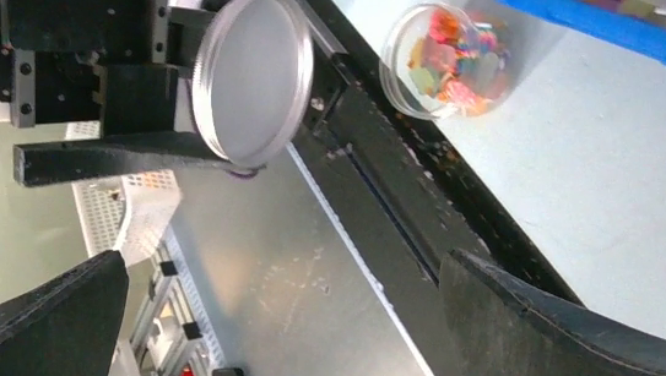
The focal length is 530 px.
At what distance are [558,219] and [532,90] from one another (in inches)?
3.76

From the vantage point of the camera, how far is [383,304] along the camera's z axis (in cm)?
51.6

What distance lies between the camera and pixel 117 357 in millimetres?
1010

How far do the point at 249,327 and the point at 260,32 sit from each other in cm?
54.9

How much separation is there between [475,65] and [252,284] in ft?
1.410

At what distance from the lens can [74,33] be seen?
0.819 ft

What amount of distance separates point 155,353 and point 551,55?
32.86 inches

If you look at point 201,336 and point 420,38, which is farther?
point 201,336

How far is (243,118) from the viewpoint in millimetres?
240

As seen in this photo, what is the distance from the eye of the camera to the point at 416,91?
0.476 metres

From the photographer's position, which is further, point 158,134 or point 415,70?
point 415,70

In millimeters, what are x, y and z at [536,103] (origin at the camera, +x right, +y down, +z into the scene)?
(146, -61, 396)

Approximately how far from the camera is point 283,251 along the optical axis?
642 millimetres

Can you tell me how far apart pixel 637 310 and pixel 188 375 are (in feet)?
2.401

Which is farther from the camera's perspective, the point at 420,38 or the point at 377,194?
the point at 377,194

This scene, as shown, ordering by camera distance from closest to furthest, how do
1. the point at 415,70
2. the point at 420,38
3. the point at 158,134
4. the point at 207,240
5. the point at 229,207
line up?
the point at 158,134, the point at 415,70, the point at 420,38, the point at 229,207, the point at 207,240

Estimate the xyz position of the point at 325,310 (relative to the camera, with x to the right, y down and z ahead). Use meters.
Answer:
(-0.010, 0.136, 0.585)

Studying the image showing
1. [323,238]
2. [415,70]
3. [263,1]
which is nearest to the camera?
[263,1]

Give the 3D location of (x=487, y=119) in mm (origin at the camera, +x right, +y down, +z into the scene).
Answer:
(120, -54, 428)

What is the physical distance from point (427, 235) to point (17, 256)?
160.6cm

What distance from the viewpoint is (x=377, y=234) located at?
51.8cm

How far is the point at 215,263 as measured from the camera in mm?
779

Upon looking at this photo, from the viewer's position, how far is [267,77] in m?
0.243
